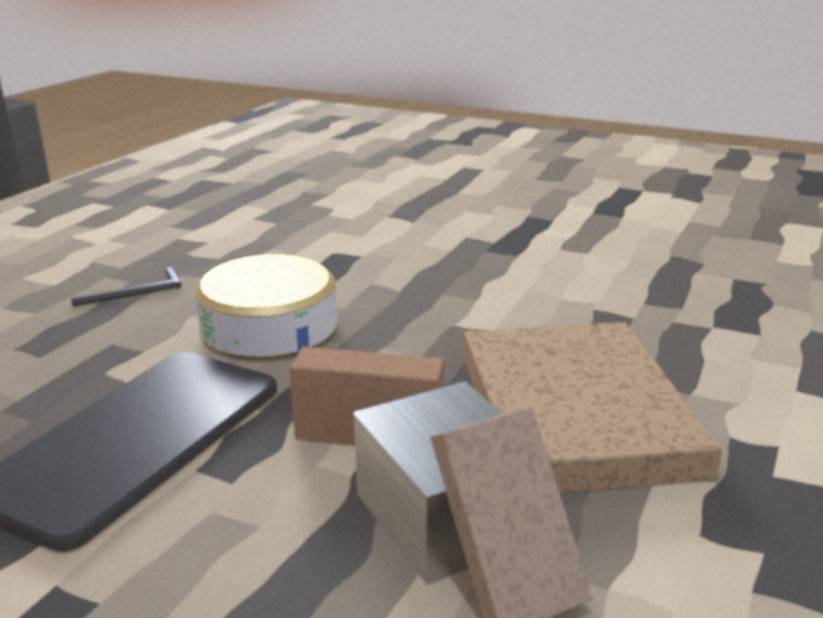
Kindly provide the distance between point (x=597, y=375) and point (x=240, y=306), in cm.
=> ~20 centimeters
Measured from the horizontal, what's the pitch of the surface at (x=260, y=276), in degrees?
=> ~0°
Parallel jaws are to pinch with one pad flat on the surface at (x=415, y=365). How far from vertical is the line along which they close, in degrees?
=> ~0°
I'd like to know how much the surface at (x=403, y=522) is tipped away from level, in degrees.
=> ~90°
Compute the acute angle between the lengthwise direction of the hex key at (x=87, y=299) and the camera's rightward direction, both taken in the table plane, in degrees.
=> ~26°
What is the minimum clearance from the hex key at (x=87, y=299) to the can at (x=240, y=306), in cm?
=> ~5 centimeters
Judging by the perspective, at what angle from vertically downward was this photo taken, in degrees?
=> ~64°
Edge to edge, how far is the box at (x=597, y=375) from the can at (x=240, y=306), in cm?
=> ~8 centimeters
